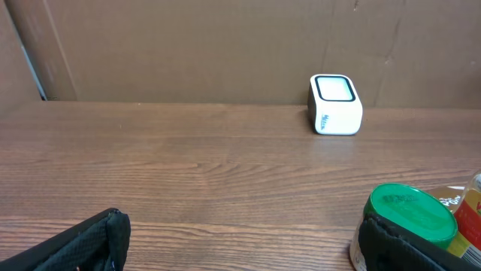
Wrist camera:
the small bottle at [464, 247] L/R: right
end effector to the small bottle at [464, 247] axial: 2.9 inches
